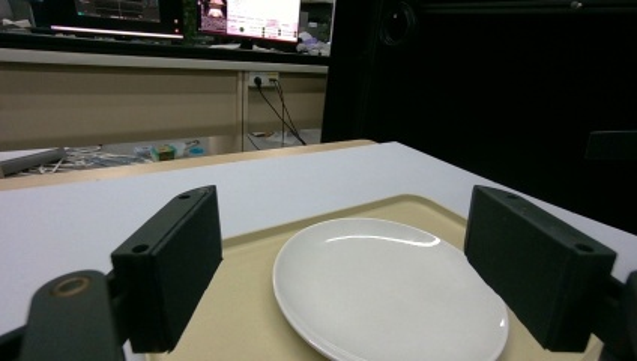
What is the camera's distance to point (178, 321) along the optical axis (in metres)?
0.074

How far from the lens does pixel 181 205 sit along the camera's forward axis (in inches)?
3.36

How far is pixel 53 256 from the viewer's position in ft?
0.967

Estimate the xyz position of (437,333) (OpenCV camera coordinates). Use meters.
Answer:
(0.098, 0.125, 0.267)

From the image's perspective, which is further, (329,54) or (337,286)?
(329,54)

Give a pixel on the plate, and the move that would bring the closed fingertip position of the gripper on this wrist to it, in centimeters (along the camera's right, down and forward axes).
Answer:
(386, 289), offset (5.5, 9.5, 19.4)

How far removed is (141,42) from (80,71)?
0.853ft

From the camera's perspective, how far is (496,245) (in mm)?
91

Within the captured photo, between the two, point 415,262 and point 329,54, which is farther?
point 329,54

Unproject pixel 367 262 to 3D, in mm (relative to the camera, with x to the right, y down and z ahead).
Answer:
(51, 85, 342)

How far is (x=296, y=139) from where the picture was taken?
190.4cm

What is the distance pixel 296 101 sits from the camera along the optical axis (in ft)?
6.108

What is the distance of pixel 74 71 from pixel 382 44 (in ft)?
4.132

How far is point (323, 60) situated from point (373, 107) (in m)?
0.332

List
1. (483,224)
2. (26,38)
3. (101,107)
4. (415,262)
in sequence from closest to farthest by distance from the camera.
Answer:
(483,224)
(415,262)
(26,38)
(101,107)

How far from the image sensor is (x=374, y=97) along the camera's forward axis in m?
1.548

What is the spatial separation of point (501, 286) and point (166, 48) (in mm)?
1525

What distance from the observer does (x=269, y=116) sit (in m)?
1.801
